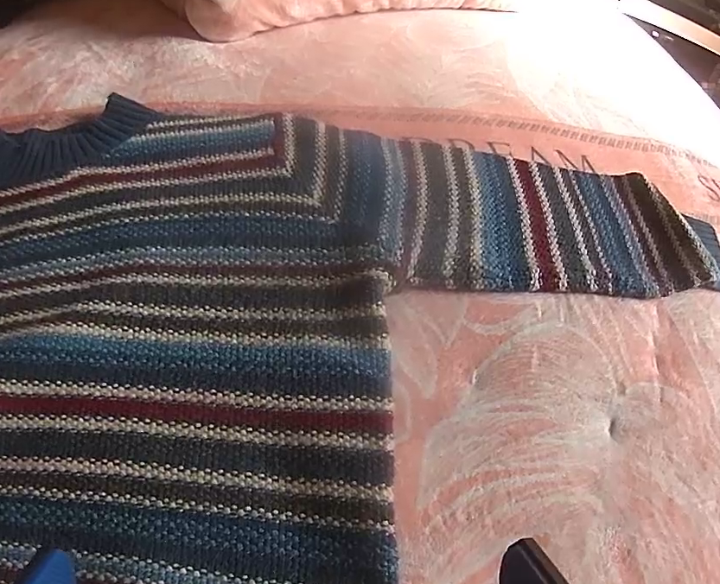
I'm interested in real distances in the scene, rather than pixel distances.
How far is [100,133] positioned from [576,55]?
651 mm

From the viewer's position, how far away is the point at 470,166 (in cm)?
44.3

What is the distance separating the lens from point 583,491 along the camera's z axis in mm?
286

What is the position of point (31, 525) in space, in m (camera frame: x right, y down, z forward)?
(-0.171, 0.117, 0.217)

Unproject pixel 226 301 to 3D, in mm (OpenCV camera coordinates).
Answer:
(-82, 5, 323)

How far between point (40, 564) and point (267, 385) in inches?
8.12

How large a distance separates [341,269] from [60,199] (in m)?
0.23

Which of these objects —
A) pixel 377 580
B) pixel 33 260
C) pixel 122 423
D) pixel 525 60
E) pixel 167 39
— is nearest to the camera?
pixel 377 580

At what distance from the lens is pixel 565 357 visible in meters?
0.34

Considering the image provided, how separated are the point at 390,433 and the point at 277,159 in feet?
0.77

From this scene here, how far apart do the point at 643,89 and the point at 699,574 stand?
0.67m

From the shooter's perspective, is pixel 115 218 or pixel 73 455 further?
pixel 115 218

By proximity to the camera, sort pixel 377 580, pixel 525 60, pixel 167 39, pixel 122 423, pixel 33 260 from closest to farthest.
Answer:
pixel 377 580 < pixel 122 423 < pixel 33 260 < pixel 167 39 < pixel 525 60

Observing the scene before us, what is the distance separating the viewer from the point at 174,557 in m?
0.22

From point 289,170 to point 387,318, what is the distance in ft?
0.46

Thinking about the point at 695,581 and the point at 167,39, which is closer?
the point at 695,581

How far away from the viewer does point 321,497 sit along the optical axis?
0.25 m

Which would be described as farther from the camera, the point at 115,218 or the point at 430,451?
the point at 115,218

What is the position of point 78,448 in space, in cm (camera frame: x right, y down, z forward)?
(-15.2, 8.1, 24.8)

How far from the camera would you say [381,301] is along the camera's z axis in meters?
0.32

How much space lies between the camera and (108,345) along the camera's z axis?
0.29 meters

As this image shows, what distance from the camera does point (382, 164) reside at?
1.361ft

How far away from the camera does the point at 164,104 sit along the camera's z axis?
467mm
